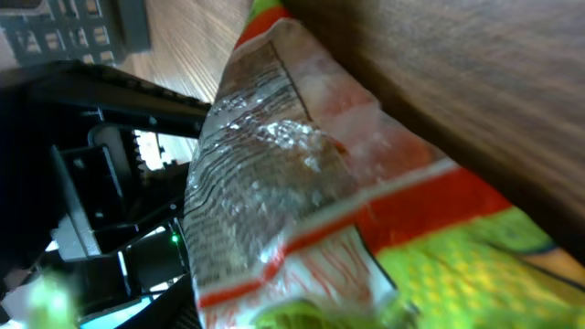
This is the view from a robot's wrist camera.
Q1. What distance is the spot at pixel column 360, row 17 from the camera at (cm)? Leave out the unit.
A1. 7.1

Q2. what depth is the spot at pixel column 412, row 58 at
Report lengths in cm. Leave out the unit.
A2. 6.2

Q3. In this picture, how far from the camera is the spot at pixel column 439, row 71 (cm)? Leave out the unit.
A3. 5.8

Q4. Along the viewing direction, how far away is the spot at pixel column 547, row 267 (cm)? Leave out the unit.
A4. 4.5

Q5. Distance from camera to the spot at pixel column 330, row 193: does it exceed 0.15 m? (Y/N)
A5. N

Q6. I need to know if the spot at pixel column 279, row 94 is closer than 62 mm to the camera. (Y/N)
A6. N

